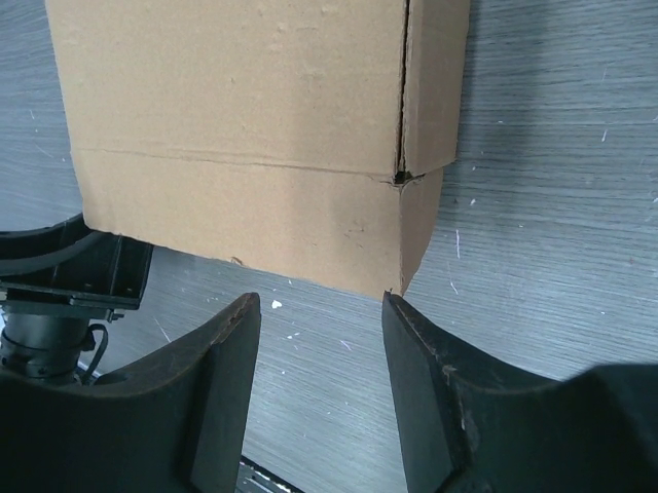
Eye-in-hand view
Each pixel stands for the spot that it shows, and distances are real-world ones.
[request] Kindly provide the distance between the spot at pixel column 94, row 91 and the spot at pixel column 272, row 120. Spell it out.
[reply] Fifteen centimetres.
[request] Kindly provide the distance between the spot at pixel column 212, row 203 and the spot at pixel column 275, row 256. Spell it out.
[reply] Five centimetres.
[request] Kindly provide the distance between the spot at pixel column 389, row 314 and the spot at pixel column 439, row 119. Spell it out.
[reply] Nine centimetres.
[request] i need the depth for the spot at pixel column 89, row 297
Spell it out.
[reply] Twenty-nine centimetres.
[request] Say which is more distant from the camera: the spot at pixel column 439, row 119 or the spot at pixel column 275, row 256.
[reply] The spot at pixel column 275, row 256.
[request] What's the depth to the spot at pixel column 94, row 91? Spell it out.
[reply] Twenty-five centimetres.
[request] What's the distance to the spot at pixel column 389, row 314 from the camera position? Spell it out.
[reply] Thirteen centimetres.
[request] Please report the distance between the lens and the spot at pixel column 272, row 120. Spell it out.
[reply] Eighteen centimetres.
